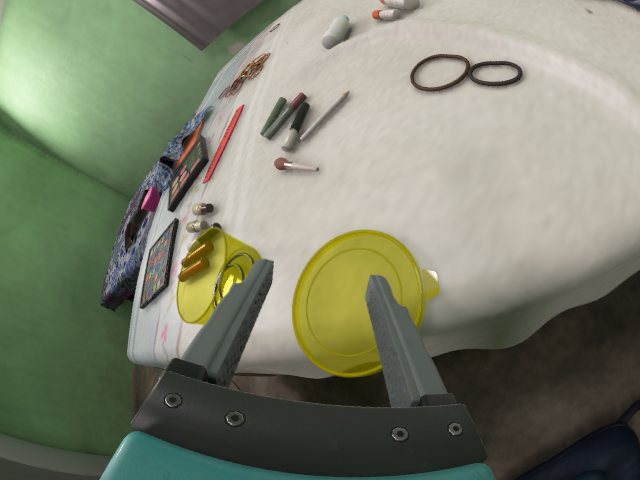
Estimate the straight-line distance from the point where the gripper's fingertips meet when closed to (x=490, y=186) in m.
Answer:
0.148

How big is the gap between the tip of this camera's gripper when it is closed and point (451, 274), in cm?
9.2

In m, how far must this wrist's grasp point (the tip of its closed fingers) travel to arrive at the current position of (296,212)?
0.148

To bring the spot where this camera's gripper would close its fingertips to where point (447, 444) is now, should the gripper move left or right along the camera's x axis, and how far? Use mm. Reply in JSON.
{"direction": "right", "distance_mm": 29}

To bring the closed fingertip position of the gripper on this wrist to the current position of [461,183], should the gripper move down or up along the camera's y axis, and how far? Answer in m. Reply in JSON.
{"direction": "up", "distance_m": 0.071}

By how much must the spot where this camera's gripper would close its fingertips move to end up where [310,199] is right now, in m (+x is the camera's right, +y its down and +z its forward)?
(-0.011, -0.071, 0.128)

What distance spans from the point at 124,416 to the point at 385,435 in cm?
296.5

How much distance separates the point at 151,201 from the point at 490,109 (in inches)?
53.92

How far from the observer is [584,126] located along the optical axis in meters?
0.125

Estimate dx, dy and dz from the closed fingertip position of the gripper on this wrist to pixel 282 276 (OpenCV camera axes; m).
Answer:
(-0.040, 0.014, 0.109)

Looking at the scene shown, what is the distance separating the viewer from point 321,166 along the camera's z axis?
1.006 ft

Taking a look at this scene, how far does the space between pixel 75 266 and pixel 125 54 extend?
1.982 metres

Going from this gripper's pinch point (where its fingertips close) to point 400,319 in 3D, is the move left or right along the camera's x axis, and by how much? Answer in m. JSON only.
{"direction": "right", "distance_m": 0.037}

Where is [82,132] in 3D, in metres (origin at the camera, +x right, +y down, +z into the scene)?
(-2.282, -1.033, 1.658)

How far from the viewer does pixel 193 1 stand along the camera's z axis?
1.000 metres

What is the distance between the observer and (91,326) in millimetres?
1760

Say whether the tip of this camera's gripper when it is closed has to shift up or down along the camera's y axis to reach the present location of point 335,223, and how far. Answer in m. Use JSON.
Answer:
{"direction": "up", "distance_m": 0.041}

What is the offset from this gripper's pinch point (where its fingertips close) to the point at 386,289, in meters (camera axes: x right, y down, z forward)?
(0.037, 0.003, -0.022)

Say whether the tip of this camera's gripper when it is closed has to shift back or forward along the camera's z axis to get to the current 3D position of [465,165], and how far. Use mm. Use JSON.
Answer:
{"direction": "forward", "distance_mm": 26}

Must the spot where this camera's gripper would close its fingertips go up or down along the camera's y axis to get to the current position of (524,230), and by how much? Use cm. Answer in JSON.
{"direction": "up", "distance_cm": 3.2}
